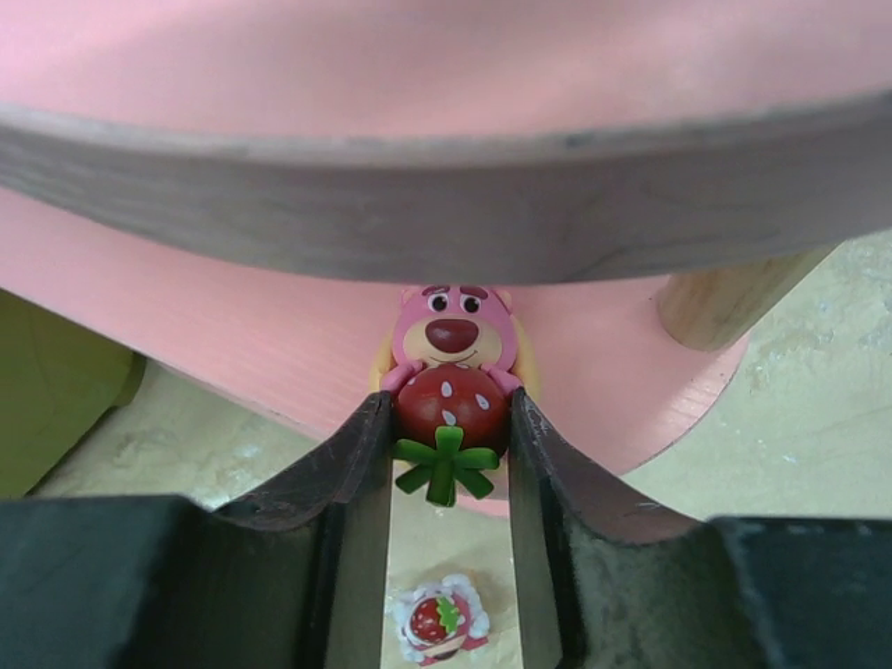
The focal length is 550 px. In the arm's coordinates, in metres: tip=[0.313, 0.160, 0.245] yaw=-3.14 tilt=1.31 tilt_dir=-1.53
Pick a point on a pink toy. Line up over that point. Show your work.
Pink toy: pixel (441, 619)
Spot straight below the gripper: (451, 408)
Error right in the picture: about -0.029 m
Error up in the picture: about -0.058 m
Picture right, in the arm's axes = (cos(yaw), sin(yaw)) = (cos(-3.14), sin(-3.14)) = (-1.000, -0.002)
Picture up, in the arm's axes = (-sin(yaw), cos(yaw)) = (0.002, -1.000)
Move = error right * picture right + error up * picture up = -0.029 * (-1.000, -0.002) + (-0.058) * (0.002, -1.000) = (0.029, 0.058) m
Target = tip + move = (0.313, 0.160) + (0.029, 0.058) = (0.342, 0.218) m
Distance to move = sqrt(0.029^2 + 0.058^2) = 0.065 m
Already lined up (within 0.02 m)? 0.065 >= 0.02, so no
